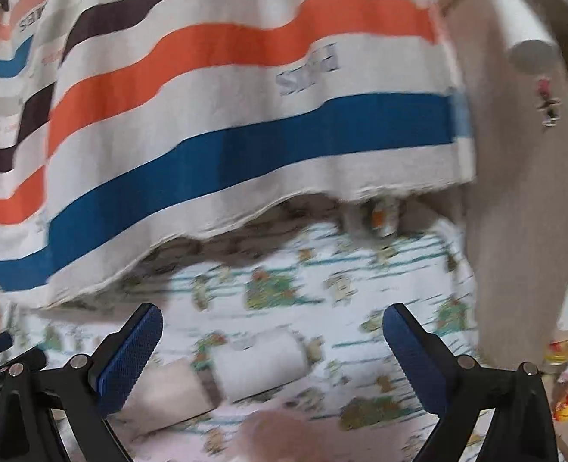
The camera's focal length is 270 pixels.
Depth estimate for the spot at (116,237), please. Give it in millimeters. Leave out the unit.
274

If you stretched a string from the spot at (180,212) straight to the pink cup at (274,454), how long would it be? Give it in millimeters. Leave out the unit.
275

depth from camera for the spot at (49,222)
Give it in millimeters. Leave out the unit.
247

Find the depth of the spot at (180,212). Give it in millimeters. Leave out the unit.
304

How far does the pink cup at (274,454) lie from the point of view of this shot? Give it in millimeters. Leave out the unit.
145

